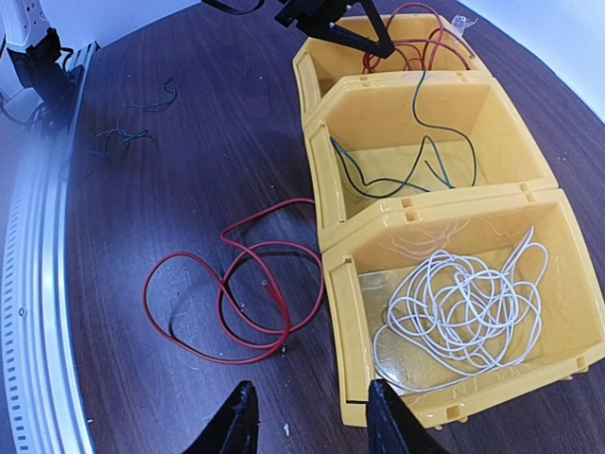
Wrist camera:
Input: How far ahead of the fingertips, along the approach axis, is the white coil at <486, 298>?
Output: Still 11.8 cm.
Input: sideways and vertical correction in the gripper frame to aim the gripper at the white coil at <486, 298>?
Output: You'd move 13.9 cm to the right and 5.5 cm down.
